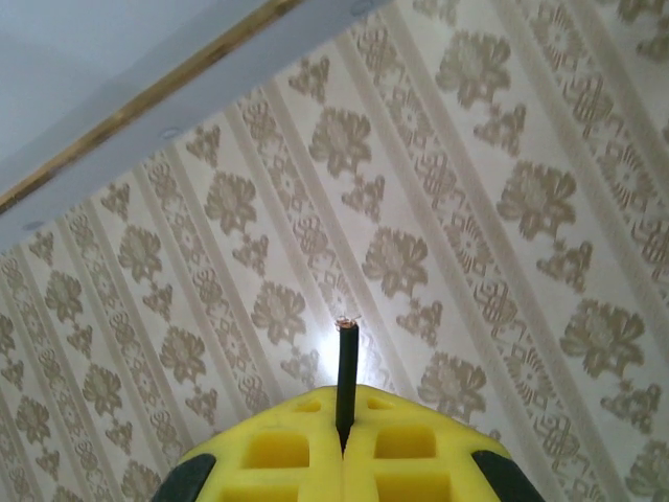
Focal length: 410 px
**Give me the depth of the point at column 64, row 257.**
53.0 cm

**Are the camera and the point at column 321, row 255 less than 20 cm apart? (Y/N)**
N

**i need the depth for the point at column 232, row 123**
44.7 cm

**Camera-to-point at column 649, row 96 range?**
33.5 cm

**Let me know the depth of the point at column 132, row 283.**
50.2 cm

